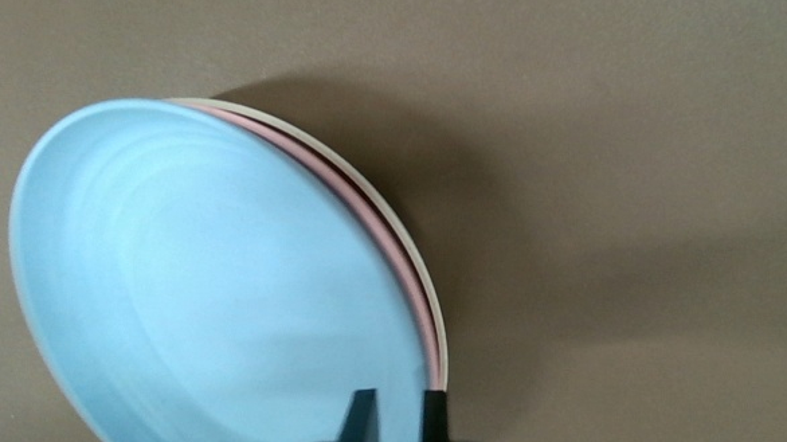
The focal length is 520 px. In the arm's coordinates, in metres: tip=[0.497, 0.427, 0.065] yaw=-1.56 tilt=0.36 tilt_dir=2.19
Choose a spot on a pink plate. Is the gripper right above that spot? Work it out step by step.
Pink plate: pixel (391, 259)
Going straight down, the gripper lands at: (450, 323)
Gap right in the image: about -0.006 m
Gap up in the image: about 0.047 m
Image right, in the arm's axes = (cos(yaw), sin(yaw)) = (cos(-1.56), sin(-1.56)) = (0.011, -1.000)
Image up, in the arm's axes = (-sin(yaw), cos(yaw)) = (1.000, 0.011)
Move = gap right * image right + gap up * image up = -0.006 * (0.011, -1.000) + 0.047 * (1.000, 0.011) = (0.047, 0.007) m
Goal = tip + move = (0.497, 0.427) + (0.047, 0.007) = (0.544, 0.434) m
Distance to move = sqrt(0.047^2 + 0.007^2) = 0.048 m
Lined up (within 0.02 m)? 0.048 >= 0.02, so no
